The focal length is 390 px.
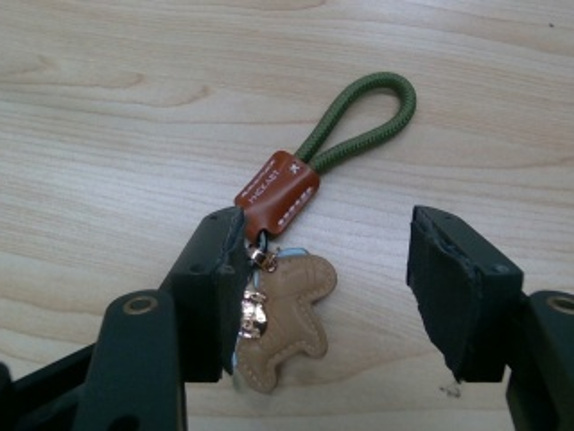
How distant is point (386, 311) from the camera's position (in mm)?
162

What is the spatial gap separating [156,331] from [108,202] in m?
0.130

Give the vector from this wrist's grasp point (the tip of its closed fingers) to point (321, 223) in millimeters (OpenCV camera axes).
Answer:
(4, -3, 59)

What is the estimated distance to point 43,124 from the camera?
187 millimetres

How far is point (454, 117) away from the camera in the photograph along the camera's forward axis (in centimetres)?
18.1

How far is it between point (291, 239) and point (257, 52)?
0.095 meters

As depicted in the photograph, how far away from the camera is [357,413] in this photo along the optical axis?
0.153 metres

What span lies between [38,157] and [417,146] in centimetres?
17.6

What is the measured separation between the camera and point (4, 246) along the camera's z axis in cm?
17.3

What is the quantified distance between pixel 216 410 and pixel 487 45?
20.9 cm

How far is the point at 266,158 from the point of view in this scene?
0.179 m

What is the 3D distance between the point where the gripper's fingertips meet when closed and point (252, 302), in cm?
6.1

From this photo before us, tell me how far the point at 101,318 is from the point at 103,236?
35mm

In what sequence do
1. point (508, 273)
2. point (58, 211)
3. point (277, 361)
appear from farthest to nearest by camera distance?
point (58, 211), point (277, 361), point (508, 273)

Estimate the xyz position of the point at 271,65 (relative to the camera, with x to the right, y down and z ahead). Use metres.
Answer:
(-0.007, -0.073, 0.191)

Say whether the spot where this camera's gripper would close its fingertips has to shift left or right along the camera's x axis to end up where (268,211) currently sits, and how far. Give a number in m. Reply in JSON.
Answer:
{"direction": "left", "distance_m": 0.019}

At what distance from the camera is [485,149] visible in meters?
0.177

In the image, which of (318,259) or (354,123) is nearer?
(318,259)

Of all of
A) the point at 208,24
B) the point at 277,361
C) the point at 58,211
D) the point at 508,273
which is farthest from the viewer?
the point at 208,24

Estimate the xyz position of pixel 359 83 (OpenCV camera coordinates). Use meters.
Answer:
(0.034, -0.061, 0.178)

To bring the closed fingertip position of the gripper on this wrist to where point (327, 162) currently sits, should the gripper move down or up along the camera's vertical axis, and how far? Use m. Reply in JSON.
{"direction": "up", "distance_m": 0.030}

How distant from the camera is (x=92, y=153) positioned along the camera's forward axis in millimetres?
183

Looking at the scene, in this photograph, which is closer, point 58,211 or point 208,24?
point 58,211

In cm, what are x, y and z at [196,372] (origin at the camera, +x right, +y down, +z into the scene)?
(-1.8, 3.1, 7.7)

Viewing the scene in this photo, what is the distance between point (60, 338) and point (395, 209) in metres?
0.152

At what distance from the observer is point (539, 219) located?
0.553 ft

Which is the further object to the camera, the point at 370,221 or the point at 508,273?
the point at 370,221
